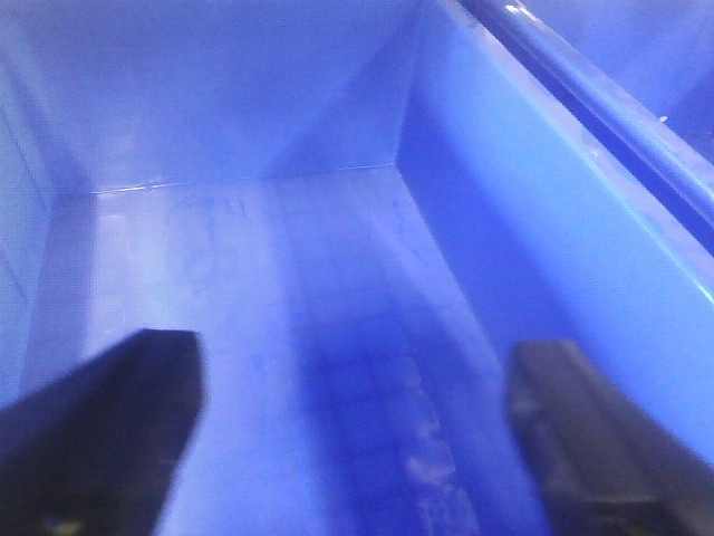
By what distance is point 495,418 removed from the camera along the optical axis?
0.35 metres

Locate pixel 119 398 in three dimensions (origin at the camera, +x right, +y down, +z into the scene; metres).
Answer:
(-0.034, 0.024, 0.085)

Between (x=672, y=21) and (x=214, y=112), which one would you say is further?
(x=672, y=21)

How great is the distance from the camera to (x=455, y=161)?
0.41 metres

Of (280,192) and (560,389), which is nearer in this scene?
(560,389)

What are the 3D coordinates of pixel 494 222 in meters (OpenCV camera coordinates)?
(0.100, -0.013, 0.363)

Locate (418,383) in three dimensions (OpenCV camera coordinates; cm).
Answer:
(5.1, 9.4, 36.5)

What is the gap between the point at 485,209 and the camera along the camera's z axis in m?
0.37

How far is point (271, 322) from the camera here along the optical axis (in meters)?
0.39

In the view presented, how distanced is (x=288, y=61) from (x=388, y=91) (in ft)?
0.30

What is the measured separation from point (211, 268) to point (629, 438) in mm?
373

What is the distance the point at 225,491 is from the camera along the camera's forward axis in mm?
308

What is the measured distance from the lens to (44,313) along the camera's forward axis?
0.38 m

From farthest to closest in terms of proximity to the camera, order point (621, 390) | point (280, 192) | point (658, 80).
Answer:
1. point (658, 80)
2. point (280, 192)
3. point (621, 390)

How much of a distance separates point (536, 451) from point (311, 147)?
0.43 meters

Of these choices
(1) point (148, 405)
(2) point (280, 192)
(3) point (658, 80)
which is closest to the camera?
(1) point (148, 405)

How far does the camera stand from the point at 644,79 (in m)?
0.54

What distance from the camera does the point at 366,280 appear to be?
427mm

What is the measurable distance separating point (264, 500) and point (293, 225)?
223 mm

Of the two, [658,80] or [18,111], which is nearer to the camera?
[18,111]

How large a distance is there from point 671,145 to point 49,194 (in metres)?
0.43

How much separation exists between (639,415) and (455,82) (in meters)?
0.34

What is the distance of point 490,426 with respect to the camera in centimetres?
34.7
